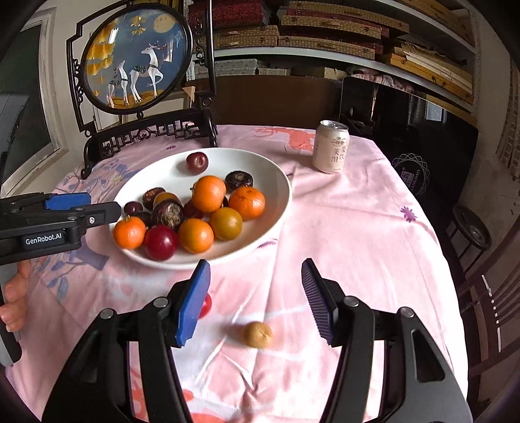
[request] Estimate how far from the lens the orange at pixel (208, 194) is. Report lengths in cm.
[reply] 20.6 cm
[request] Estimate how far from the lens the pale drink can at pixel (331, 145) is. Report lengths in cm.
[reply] 32.0 cm
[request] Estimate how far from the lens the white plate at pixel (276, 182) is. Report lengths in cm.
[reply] 28.5 cm
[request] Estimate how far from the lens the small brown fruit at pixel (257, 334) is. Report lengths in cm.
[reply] 13.5 cm
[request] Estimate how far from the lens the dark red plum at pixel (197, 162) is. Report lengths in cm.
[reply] 32.0 cm
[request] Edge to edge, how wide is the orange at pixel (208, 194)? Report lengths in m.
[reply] 0.036 m
